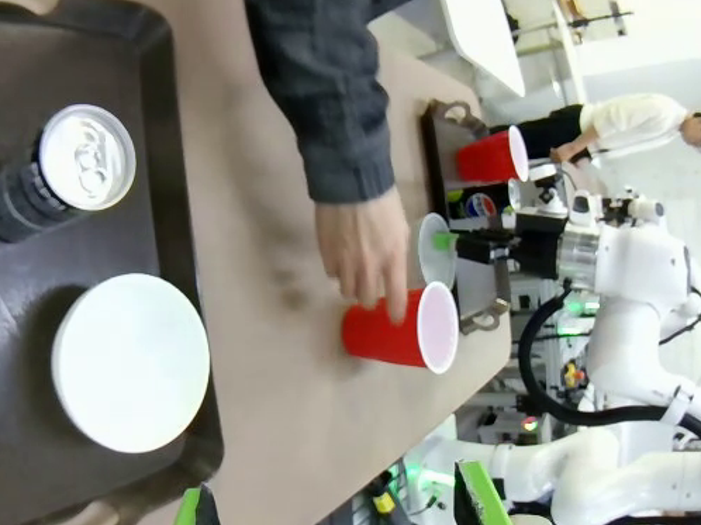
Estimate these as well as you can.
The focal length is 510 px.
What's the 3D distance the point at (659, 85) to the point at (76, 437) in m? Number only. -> 4.462
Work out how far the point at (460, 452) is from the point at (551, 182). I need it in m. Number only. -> 0.653
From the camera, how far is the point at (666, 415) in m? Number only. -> 0.505
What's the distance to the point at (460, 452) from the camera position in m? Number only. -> 1.029
